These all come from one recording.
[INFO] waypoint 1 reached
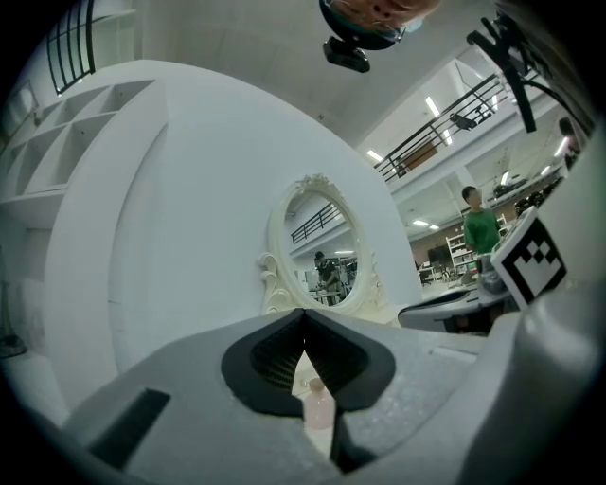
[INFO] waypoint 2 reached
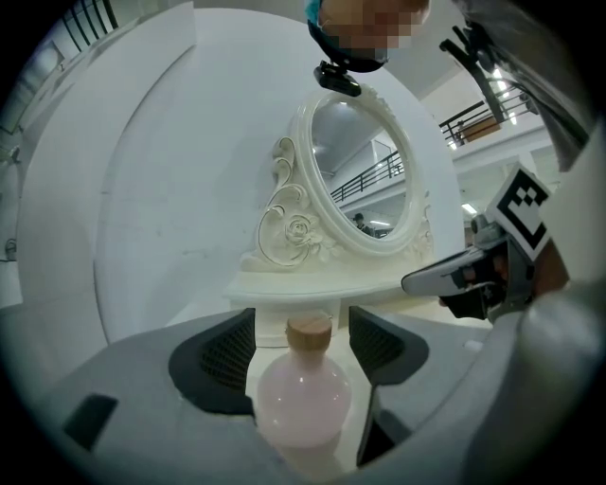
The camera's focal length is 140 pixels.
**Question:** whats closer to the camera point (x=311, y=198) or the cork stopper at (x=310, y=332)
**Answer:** The cork stopper at (x=310, y=332)

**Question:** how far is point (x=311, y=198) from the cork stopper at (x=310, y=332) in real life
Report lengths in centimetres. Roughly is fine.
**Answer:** 29 cm

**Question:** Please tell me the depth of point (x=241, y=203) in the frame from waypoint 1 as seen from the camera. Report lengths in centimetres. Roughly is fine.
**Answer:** 54 cm

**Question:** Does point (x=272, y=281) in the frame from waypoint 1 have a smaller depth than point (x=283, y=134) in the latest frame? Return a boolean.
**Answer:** False

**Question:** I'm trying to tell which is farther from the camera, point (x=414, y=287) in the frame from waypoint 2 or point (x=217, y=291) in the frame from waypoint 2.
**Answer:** Point (x=217, y=291) in the frame from waypoint 2

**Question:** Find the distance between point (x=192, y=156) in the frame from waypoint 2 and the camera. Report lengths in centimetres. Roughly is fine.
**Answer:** 28 cm

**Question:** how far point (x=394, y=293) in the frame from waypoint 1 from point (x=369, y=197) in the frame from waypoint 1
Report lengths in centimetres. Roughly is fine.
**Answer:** 74 cm

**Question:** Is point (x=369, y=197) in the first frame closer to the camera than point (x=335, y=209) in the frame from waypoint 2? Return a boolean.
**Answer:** False

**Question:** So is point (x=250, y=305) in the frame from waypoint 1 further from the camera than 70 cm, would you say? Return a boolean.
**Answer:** False

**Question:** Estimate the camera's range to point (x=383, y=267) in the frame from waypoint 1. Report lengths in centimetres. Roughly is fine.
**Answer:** 84 cm

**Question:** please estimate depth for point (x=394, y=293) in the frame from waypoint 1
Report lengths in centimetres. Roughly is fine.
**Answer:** 83 cm

